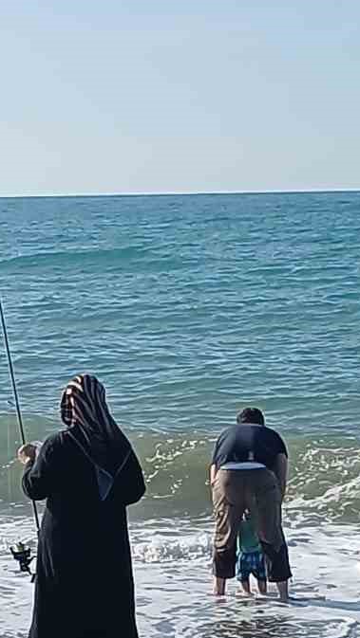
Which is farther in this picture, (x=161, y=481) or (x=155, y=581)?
(x=161, y=481)

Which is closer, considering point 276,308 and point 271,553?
point 271,553

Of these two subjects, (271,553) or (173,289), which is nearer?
(271,553)

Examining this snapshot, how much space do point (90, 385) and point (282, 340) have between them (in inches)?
622

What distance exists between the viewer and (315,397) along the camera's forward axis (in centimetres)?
1834

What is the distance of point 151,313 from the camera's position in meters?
26.8

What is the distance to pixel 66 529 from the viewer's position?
7446 mm

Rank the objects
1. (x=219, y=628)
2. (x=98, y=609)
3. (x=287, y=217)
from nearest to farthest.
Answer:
(x=98, y=609) < (x=219, y=628) < (x=287, y=217)

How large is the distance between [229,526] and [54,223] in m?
52.7

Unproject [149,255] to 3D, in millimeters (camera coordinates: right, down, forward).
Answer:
(-751, -1552, 38320)

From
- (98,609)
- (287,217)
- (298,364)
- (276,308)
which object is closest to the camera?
(98,609)

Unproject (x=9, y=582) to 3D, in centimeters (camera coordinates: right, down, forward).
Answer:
(-116, 178, 1030)

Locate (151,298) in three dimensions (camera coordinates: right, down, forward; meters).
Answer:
(-0.54, -0.39, 29.11)

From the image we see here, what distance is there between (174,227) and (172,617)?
44.7 metres

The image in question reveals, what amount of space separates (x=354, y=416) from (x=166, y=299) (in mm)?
11956

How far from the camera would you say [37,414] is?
59.1 ft

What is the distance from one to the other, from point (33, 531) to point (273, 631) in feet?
12.2

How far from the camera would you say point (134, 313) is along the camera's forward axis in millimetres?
26827

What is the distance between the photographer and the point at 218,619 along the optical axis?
9.31m

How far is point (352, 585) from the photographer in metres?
10.3

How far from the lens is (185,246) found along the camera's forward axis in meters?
41.3

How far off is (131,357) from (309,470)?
751cm

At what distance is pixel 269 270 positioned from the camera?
3364 cm
